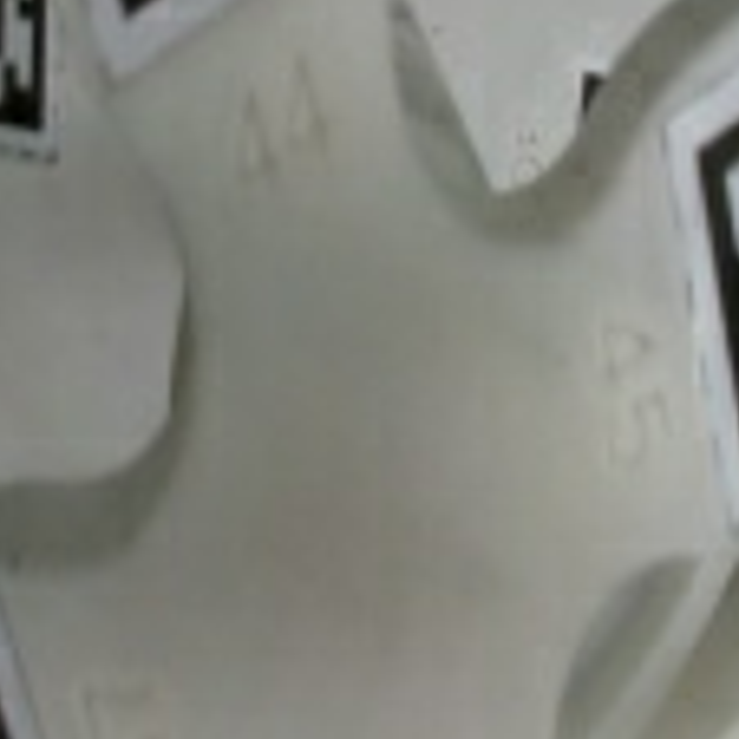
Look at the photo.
Depth estimate for the spot at 434,447, please. No need to be exact. Write numbers in words.
=> Four inches.
Depth estimate for the spot at 611,493, please. No need to be exact. Write numbers in words.
=> Four inches.
distance the spot at 709,421 and the spot at 434,447
No need to be exact. Write numbers in words.
=> One inch.
